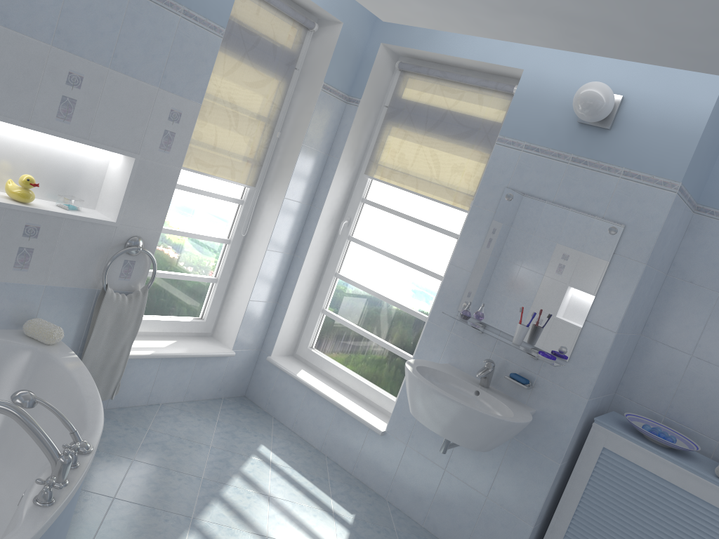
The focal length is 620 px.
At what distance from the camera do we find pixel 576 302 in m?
2.92

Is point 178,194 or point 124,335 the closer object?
point 124,335

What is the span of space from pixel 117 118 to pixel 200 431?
1704 mm

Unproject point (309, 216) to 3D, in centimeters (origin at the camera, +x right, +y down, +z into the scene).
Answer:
(-32, -34, 394)

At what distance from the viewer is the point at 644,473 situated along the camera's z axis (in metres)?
2.78

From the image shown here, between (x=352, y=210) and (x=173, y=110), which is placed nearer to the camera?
(x=173, y=110)

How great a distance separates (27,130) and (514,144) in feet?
7.47

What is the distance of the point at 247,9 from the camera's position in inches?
129

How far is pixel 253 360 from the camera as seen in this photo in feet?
13.3

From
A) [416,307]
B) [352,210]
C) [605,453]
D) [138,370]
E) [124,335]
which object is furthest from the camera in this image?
[352,210]

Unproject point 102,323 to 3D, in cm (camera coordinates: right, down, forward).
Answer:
(-124, 26, 301)

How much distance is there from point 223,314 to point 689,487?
2681 millimetres

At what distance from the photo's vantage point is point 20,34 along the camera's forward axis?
237cm

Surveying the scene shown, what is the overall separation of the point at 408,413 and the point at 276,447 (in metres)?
0.80

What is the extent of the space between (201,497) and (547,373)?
67.3 inches

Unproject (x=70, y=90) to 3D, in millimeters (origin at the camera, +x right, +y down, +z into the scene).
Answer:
(-1196, -740, 2577)

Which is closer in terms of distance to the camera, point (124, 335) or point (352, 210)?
point (124, 335)

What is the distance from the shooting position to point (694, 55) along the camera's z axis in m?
2.21

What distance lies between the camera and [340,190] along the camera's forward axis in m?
3.95

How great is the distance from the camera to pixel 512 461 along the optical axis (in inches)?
119

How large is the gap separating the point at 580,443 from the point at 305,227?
202 cm

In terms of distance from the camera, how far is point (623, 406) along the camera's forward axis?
323cm

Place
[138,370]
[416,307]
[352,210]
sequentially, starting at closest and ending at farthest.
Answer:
[138,370] < [416,307] < [352,210]
